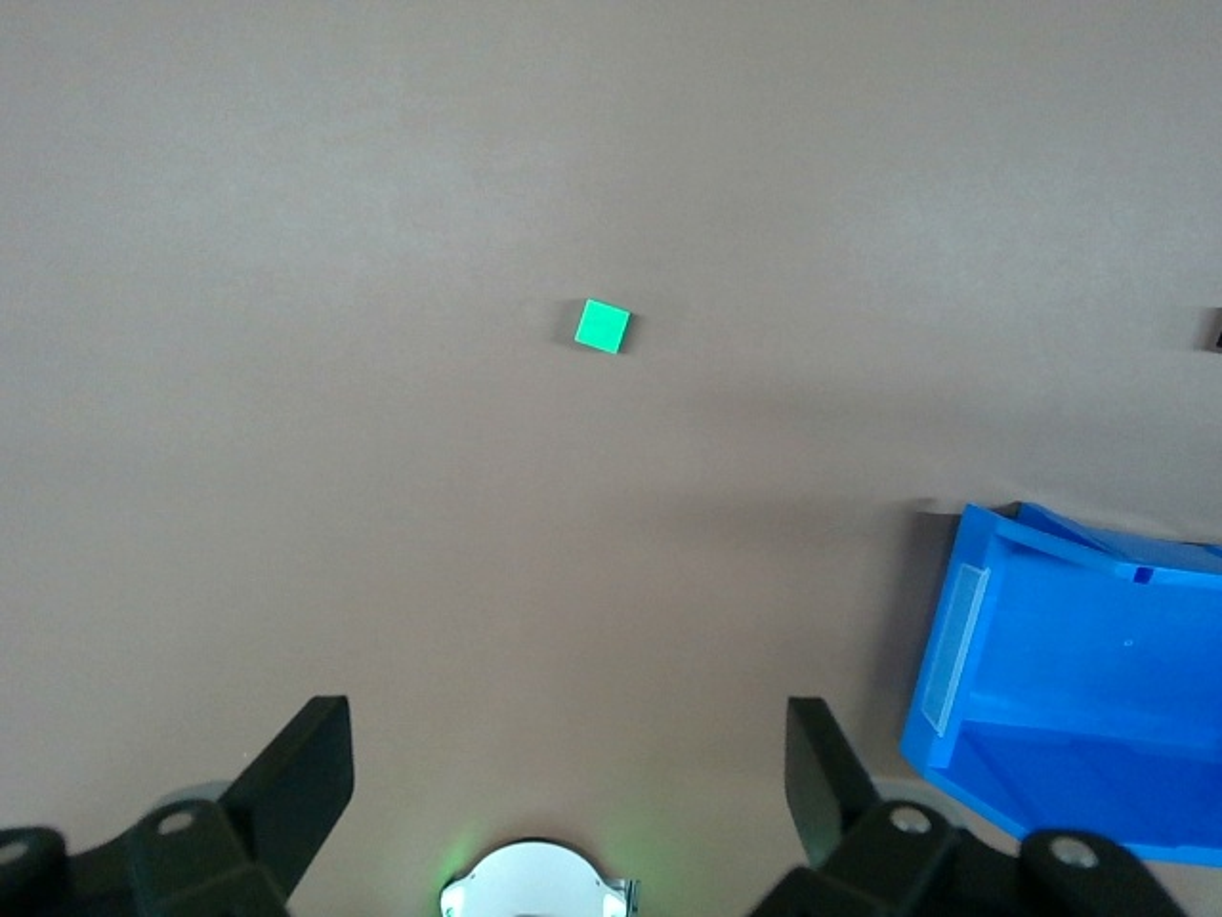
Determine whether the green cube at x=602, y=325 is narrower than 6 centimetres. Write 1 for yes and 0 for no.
1
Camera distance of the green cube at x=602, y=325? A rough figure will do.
It's about 61 centimetres away.
